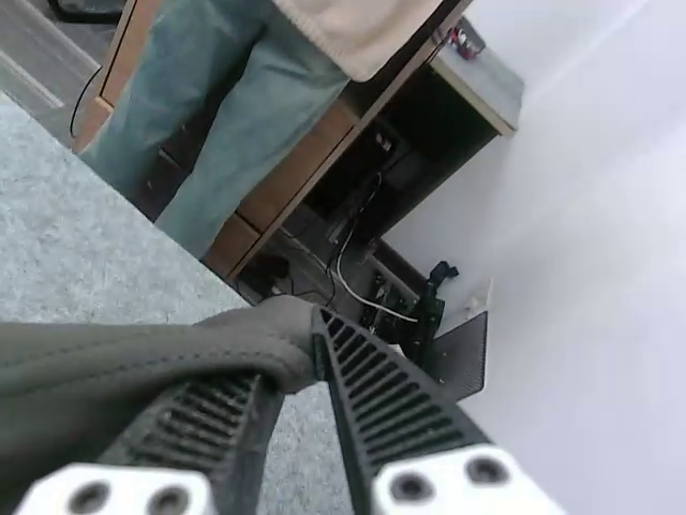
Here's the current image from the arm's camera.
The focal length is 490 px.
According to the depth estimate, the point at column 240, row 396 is 10 centimetres from the camera.
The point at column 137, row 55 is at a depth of 108 centimetres.
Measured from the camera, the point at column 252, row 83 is 85 centimetres away.
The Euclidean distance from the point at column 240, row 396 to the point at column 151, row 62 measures 91 centimetres.
